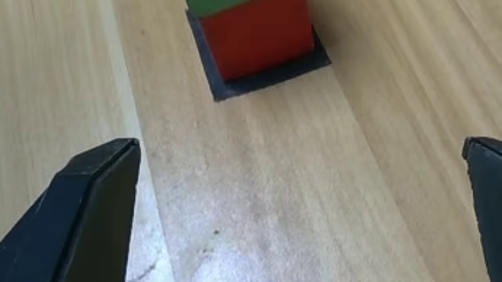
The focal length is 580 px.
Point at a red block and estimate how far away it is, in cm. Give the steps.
Pixel: (261, 34)
Edge pixels: (211, 52), (309, 16)
Size in the image = sqrt((309 - 211)**2 + (52 - 16)**2) = 104 px
Physical size ~ 3.9 cm
Distance = focal length * physical size / size in the image = 580 * 3.9 / 104 = 21.8 cm
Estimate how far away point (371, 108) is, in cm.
20.9
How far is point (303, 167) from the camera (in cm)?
20.1
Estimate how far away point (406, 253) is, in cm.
17.9
